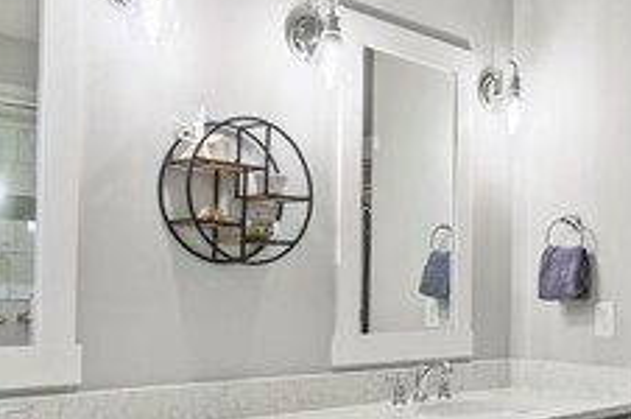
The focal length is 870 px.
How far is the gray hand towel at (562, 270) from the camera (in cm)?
291.2
